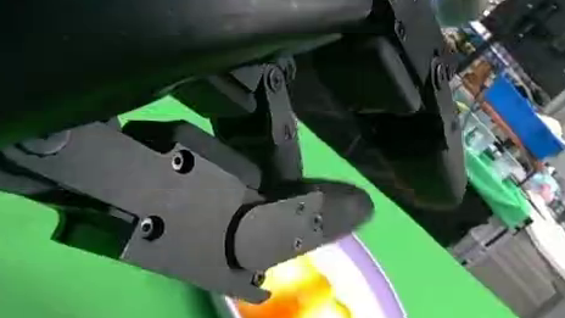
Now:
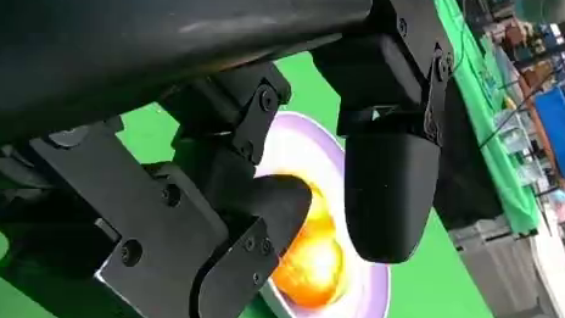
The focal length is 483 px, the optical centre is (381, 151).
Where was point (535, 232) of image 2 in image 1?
[529, 220]
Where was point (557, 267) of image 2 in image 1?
[561, 248]
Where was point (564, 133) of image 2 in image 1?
[523, 117]
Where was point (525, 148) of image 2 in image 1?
[491, 143]
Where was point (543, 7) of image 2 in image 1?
[462, 8]
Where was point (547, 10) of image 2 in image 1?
[466, 10]
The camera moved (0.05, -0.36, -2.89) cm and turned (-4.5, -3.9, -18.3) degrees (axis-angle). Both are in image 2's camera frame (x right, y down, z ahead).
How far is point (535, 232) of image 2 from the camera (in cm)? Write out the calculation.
In image 1: (529, 220)
Lens distortion: small
With the camera's turn undone = (529, 220) rotated by (4.5, 3.9, 18.3) degrees = (540, 232)
Shift in x = 540 - 535 = 5 px, too small to triangulate
Estimated depth ≈ 117.7 cm
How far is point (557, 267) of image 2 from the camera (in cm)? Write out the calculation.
In image 1: (561, 248)
Lens distortion: small
With the camera's turn undone = (561, 248) rotated by (4.5, 3.9, 18.3) degrees = (561, 269)
Shift in x = 561 - 557 = 4 px, too small to triangulate
Estimated depth ≈ 149.9 cm
